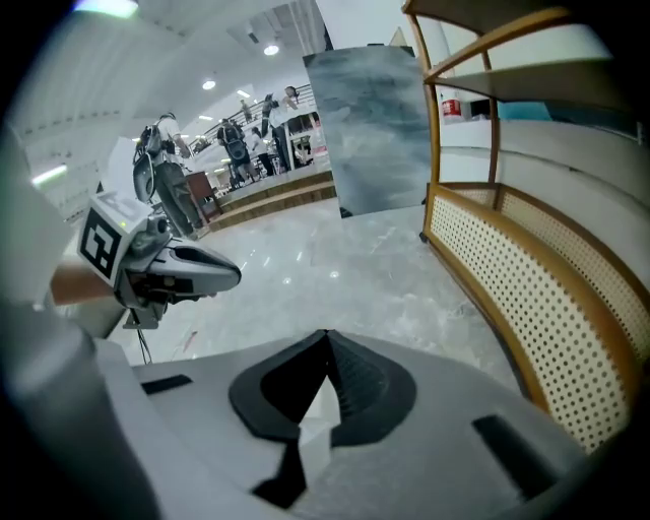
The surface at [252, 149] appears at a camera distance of 3663 mm.
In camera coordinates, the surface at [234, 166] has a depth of 3281 mm.
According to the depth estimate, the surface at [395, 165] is 646 mm from the camera.
